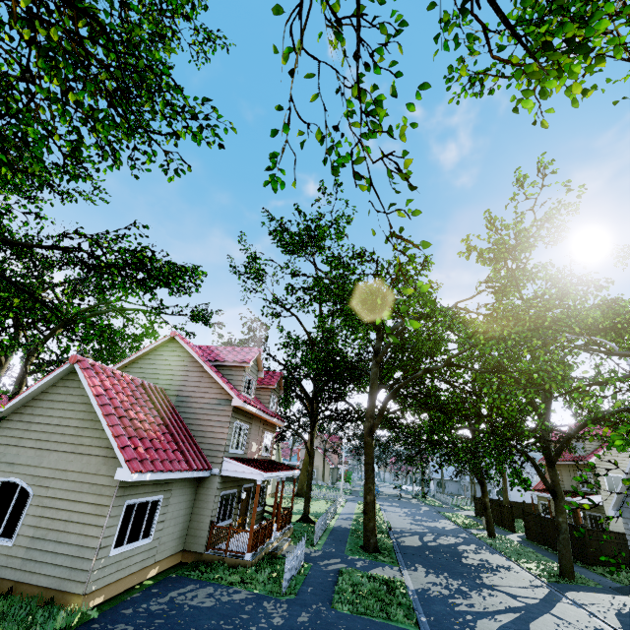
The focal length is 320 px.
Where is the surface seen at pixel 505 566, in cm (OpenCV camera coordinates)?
(1078, 1423, 1783)

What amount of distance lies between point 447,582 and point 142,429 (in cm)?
1478

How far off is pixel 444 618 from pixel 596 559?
15875 millimetres

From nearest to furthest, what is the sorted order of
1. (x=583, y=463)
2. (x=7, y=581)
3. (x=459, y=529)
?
(x=7, y=581)
(x=583, y=463)
(x=459, y=529)

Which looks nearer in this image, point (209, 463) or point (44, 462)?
point (44, 462)

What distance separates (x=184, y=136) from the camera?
6199 mm

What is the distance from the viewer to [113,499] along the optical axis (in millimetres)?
9156

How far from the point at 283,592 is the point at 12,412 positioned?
1111cm

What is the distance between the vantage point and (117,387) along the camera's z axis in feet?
38.8

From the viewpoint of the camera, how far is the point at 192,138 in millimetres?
6242

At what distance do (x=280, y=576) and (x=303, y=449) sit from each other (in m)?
59.0

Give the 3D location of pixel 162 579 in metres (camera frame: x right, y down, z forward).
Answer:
(-5.10, 8.87, 10.57)

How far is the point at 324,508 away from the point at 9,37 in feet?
116

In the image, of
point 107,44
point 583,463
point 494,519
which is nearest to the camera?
point 107,44

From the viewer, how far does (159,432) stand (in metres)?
12.1

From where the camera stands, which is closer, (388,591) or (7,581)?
(7,581)

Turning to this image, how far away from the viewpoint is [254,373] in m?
17.5

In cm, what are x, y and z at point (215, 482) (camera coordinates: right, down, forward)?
(-431, 724, 1359)

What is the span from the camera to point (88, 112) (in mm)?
6230

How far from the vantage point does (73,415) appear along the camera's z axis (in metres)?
10.5

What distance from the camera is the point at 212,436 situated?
14445 mm

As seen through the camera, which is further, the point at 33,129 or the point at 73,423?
the point at 73,423

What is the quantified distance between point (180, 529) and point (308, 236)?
25461mm
